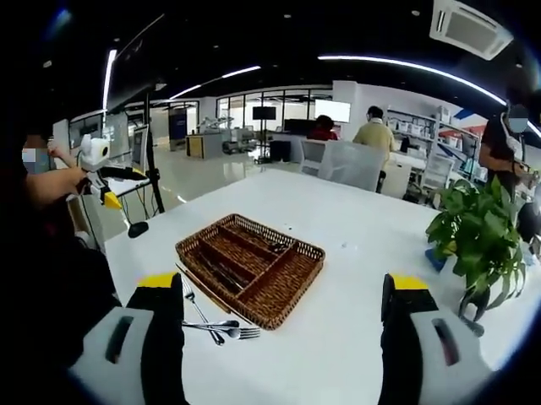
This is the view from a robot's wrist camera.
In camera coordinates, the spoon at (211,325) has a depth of 286 mm.
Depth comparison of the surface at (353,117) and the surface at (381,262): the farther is the surface at (353,117).
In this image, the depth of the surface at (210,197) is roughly 857 mm.
